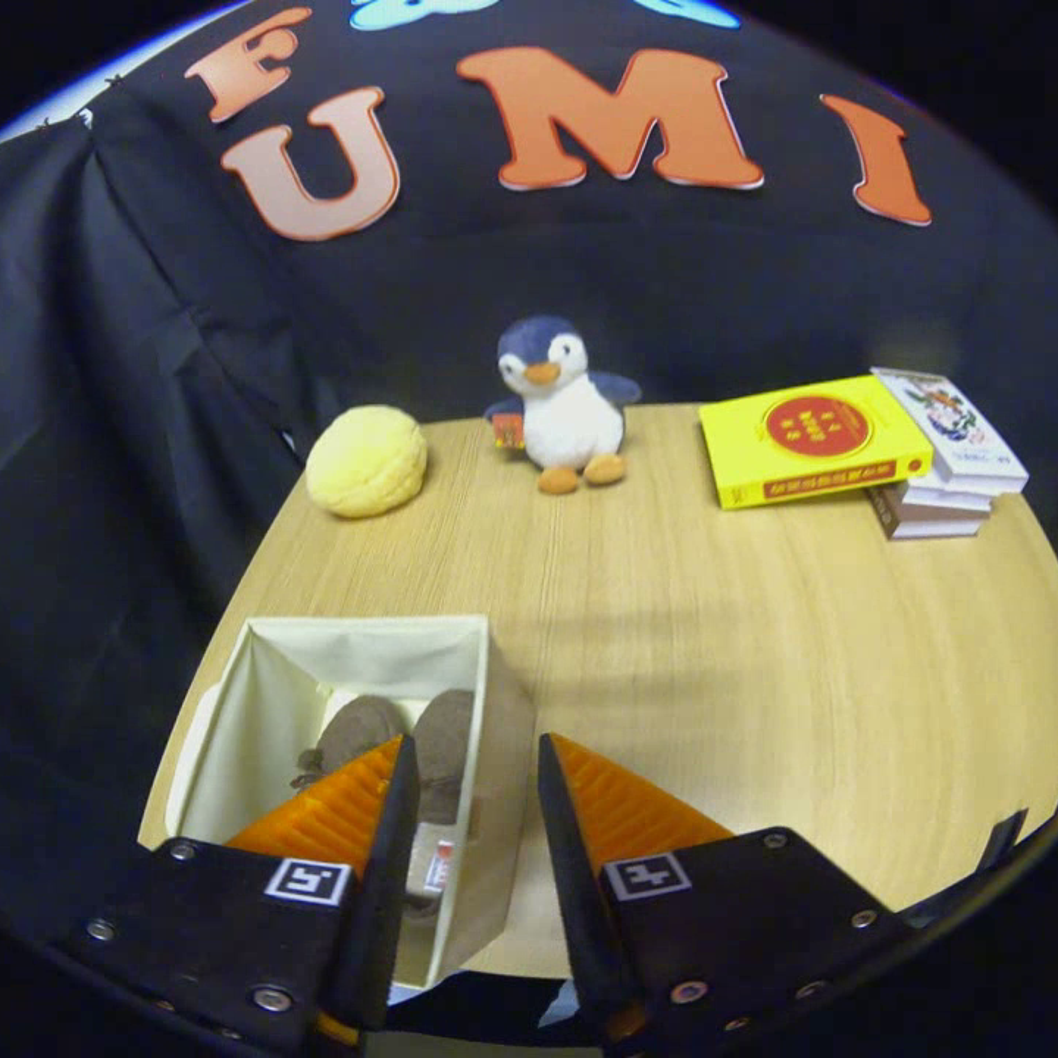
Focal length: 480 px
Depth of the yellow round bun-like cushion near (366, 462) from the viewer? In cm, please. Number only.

58.2

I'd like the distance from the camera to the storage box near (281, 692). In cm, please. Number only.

37.5

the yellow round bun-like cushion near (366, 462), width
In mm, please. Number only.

159

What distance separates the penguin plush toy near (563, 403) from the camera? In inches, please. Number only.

21.0

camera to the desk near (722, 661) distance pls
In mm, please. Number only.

389

